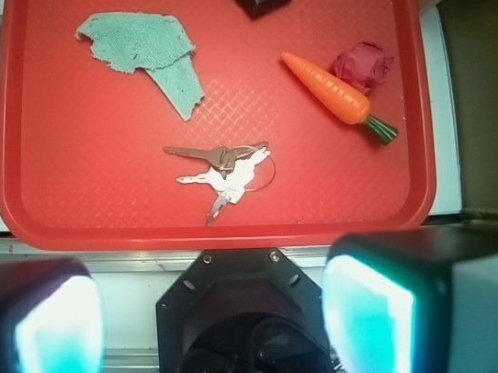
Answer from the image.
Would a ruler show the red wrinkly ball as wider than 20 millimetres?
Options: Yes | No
Yes

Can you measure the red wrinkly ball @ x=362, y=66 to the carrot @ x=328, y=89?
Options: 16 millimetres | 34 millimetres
34 millimetres

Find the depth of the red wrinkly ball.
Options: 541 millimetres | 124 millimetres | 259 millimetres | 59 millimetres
259 millimetres

